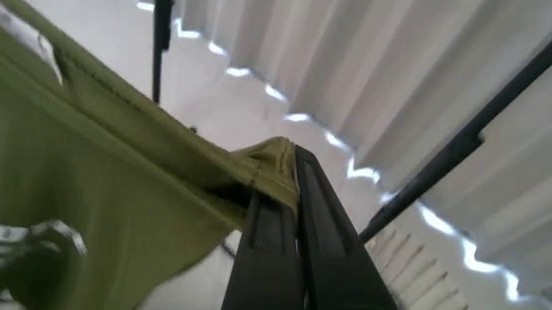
Estimate how far from the lens the spot at pixel 519,203 is. I need it in feet.
Somewhere near 4 ft.
For this image, determine the depth of the spot at pixel 102,31. I need it in feet.
It's about 5 ft away.
How far does the spot at pixel 396,131 lie from the point of view of this shot in feet?
It's 4 ft away.
Work out how far the spot at pixel 127,67 is from the camera's viewpoint. I need it in feet.
Its depth is about 5 ft.
